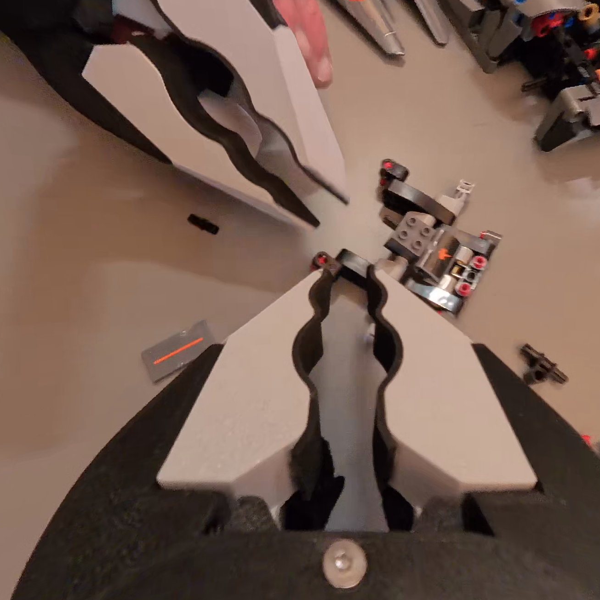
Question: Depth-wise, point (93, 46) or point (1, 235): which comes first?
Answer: Point (93, 46).

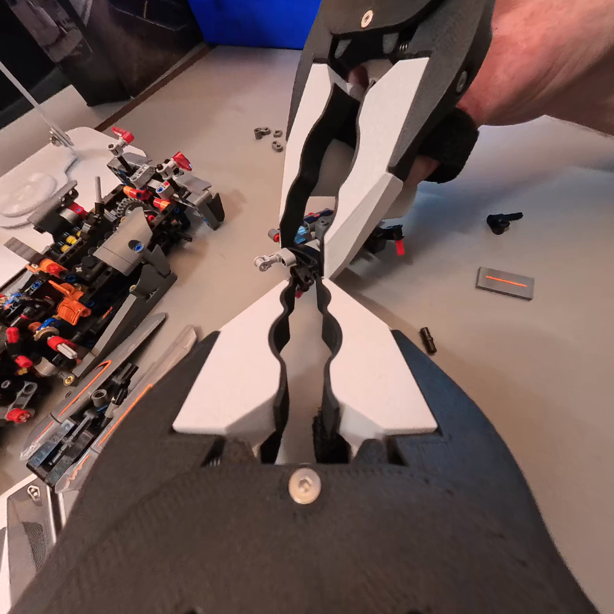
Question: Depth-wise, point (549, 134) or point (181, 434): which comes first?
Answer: Point (181, 434).

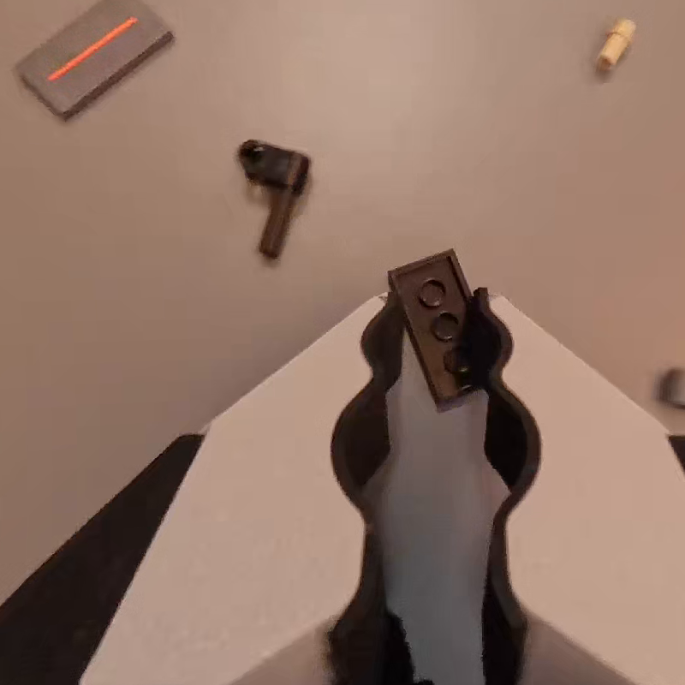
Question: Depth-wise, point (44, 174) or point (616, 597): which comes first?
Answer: Point (616, 597).

